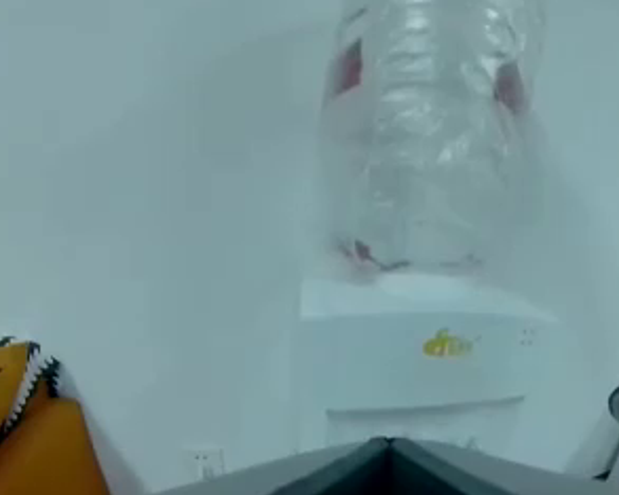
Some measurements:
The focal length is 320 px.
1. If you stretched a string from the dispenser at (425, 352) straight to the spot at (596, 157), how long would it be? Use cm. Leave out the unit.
69.5
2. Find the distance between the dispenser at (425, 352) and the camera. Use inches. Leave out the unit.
11.0
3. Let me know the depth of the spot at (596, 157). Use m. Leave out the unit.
0.552
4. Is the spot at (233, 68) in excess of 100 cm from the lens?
No.
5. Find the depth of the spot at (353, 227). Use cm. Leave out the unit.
35.7
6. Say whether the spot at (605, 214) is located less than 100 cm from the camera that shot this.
Yes.
